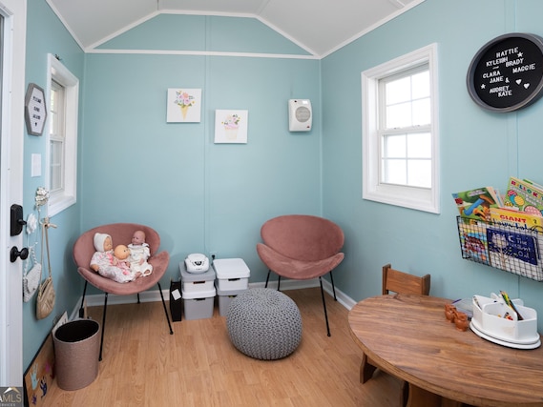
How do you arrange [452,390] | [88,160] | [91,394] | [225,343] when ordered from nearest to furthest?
[452,390], [91,394], [225,343], [88,160]

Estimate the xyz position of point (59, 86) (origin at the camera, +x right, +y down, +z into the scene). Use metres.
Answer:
(-1.71, -0.95, 2.87)

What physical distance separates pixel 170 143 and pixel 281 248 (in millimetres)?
1452

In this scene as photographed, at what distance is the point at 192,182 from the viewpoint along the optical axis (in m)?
3.47

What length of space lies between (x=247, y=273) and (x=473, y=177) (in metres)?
1.92

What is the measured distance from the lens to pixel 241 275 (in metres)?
3.13

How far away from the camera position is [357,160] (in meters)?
3.15

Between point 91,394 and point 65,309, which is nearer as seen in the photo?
point 91,394

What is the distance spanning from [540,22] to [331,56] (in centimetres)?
206

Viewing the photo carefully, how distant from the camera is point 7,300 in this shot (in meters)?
1.50

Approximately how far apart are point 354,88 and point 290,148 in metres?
0.88

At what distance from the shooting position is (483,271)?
1988 mm

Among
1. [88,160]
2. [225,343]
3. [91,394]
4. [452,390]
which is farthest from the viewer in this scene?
[88,160]

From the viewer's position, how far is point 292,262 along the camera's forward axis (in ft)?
10.3

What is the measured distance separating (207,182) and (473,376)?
8.99ft

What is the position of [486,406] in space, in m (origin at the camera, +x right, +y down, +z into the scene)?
(0.68, 0.65, 1.15)

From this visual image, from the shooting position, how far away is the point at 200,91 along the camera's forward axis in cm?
341

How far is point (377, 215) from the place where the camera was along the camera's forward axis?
9.54 feet

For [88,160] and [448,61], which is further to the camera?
[88,160]

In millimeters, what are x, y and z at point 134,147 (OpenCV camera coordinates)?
(-1292, -530, 3342)

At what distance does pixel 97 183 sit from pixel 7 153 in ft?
6.03

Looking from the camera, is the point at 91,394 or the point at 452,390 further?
the point at 91,394

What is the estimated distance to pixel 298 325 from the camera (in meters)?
2.46
